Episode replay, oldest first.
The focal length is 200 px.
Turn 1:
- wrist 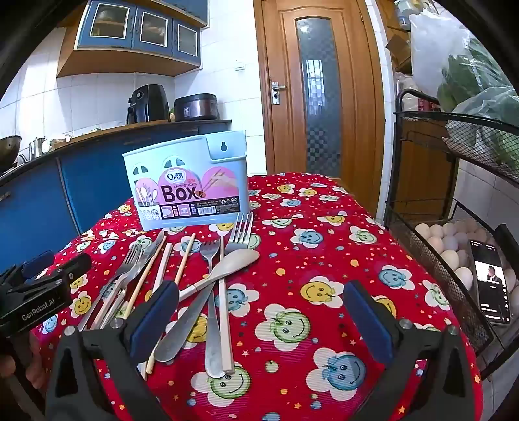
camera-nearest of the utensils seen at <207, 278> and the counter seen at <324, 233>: utensils
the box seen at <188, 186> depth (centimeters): 25
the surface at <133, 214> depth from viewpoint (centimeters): 39
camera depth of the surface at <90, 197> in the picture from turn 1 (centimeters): 51
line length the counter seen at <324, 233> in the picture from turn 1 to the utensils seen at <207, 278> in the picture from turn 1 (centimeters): 15
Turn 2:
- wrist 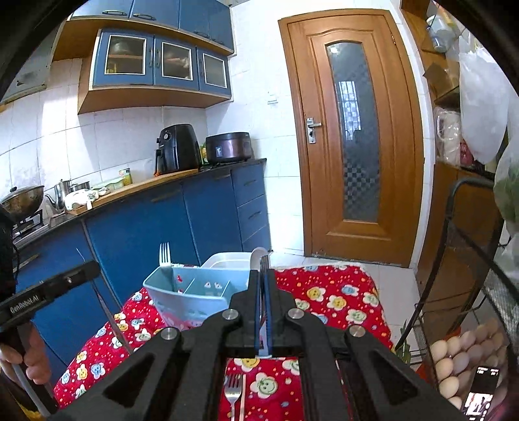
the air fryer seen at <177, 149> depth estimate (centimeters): 96
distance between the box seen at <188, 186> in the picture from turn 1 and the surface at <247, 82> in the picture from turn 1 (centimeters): 138
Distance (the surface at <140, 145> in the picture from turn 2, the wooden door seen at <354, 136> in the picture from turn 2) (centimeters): 138
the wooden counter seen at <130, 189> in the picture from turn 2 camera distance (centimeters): 59
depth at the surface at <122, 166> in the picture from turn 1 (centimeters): 63
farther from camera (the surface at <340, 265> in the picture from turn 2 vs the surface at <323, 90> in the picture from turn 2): surface at <323, 90> in the picture from turn 2
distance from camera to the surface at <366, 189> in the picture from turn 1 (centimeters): 130
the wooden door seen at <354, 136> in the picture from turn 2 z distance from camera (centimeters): 109
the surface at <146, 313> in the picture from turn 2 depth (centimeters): 37
